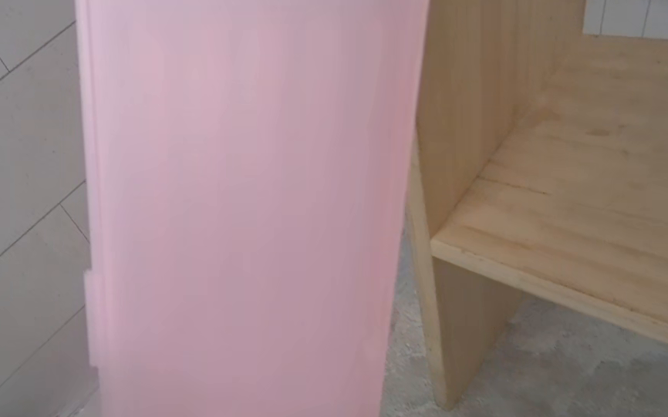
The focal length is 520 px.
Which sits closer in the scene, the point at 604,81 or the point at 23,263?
the point at 604,81

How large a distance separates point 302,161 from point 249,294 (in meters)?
0.03

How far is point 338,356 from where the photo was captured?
130 millimetres

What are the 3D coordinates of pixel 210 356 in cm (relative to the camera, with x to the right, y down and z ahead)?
(-3.3, 3.6, 12.9)

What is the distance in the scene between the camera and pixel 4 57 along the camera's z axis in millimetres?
477

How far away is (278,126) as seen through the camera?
4.64 inches

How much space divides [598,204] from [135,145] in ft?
0.91

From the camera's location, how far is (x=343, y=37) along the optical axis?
115mm

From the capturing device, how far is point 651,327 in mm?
275

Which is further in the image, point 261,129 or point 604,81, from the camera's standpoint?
point 604,81

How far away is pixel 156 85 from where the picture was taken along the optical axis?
114mm

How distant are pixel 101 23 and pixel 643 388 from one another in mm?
494

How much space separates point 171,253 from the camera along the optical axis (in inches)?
4.82

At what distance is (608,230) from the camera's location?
308mm

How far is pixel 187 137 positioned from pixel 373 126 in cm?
4.2

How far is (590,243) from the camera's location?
1.000 feet

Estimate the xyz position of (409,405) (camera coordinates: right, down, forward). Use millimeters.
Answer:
(67, 174, 490)

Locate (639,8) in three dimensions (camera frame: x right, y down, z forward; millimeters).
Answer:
(276, -169, 577)

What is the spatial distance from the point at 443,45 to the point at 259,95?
0.585 ft

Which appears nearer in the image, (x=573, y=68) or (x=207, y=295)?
(x=207, y=295)

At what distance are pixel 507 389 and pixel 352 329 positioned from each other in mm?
403

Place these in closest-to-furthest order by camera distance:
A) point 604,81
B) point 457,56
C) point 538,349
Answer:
point 457,56 → point 604,81 → point 538,349

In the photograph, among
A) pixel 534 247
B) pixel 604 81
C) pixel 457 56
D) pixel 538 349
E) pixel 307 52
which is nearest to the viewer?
pixel 307 52
